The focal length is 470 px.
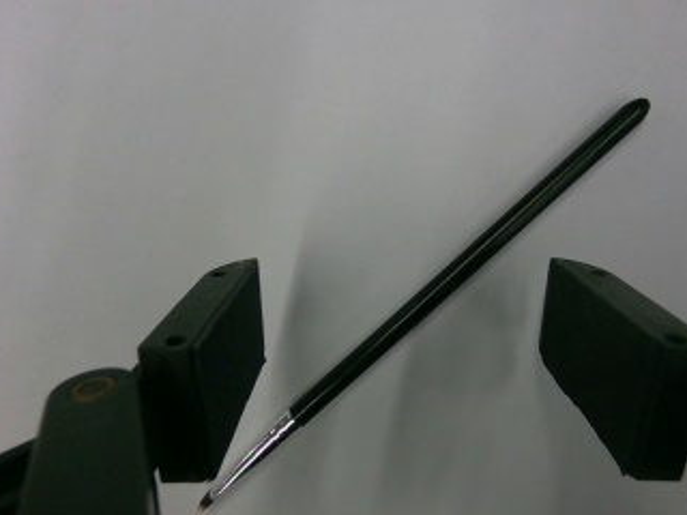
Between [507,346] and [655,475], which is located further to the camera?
[507,346]

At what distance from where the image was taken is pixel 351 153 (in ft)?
0.412

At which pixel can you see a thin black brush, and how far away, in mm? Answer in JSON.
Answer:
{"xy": [449, 284], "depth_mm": 120}

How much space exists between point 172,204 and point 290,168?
35mm

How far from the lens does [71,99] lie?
138 mm

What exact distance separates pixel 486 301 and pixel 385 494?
59 mm

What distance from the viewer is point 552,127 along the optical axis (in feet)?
0.384

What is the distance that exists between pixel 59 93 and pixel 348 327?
0.108m

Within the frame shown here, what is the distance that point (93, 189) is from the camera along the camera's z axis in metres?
0.138

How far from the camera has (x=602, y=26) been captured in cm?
11.5

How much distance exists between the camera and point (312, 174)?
0.127 metres

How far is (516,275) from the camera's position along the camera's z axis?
0.119 m

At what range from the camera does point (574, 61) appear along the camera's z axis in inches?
4.57

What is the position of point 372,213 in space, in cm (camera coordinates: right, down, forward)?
(0.8, -1.2, 12.5)

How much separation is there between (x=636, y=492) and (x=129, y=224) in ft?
0.504

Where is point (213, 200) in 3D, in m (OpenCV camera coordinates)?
(-0.036, -0.016, 0.132)

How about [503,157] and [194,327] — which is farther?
[503,157]

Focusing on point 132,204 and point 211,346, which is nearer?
point 211,346
